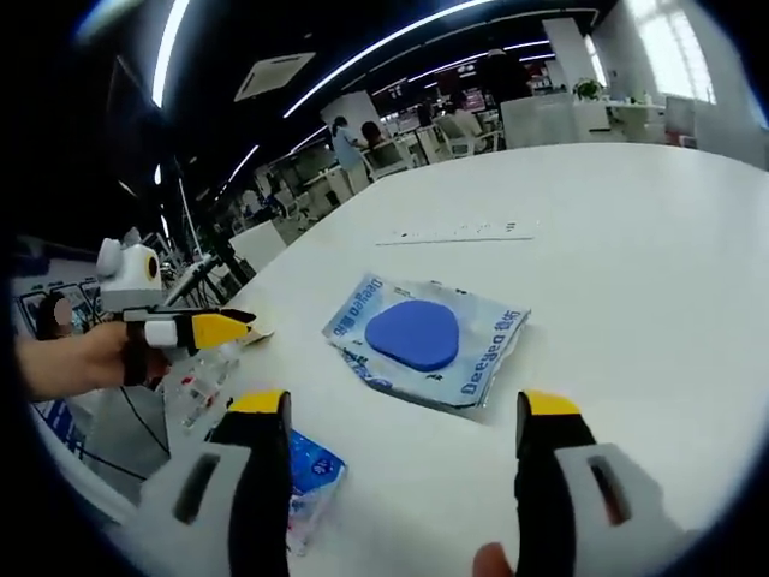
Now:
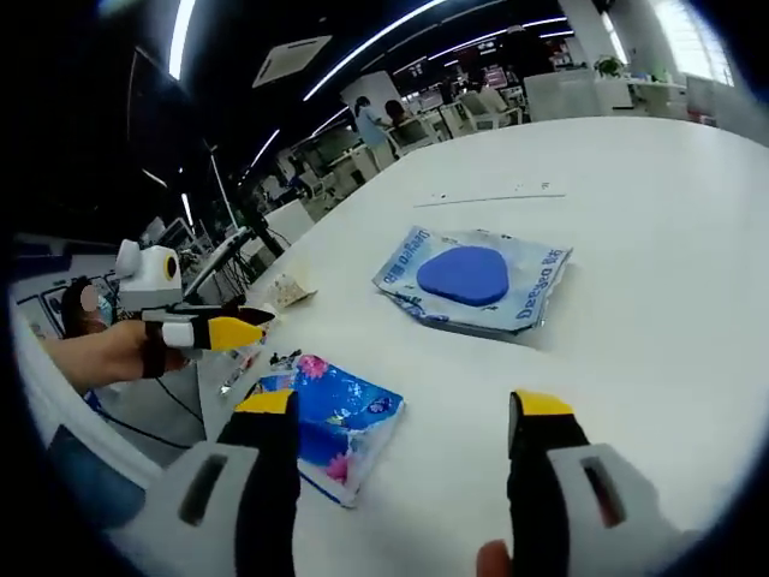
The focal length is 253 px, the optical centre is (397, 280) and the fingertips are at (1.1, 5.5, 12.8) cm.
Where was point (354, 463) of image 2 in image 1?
[299, 520]
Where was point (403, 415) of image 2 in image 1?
[344, 481]
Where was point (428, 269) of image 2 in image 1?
[376, 325]
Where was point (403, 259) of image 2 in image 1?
[353, 310]
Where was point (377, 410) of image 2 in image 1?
[320, 471]
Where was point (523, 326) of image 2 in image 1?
[466, 403]
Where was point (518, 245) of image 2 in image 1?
[473, 302]
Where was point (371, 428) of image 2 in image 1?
[312, 491]
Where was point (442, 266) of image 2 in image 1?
[391, 322]
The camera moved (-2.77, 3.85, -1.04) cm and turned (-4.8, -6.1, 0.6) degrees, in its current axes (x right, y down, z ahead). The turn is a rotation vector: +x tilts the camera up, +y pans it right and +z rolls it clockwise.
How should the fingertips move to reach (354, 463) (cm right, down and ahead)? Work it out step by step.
In image 1: (299, 520)
Lens distortion: too large to triangulate
Depth ≈ 14.2 cm
Right of the camera ≈ -3.0 cm
Down from the camera ≈ 12.9 cm
From the fingertips = (right, down, depth) − fingertips = (-3.0, 12.9, 14.2) − (1.1, 5.5, 12.8) = (-4.1, 7.4, 1.4) cm
Would the fingertips close on that exact spot? no
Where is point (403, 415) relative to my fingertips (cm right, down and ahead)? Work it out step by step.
In image 1: (344, 481)
Lens distortion: too large to triangulate
Depth ≈ 17.9 cm
Right of the camera ≈ 0.4 cm
Down from the camera ≈ 10.6 cm
From the fingertips = (right, down, depth) − fingertips = (0.4, 10.6, 17.9) − (1.1, 5.5, 12.8) = (-0.7, 5.1, 5.1) cm
Would the fingertips close on that exact spot? no
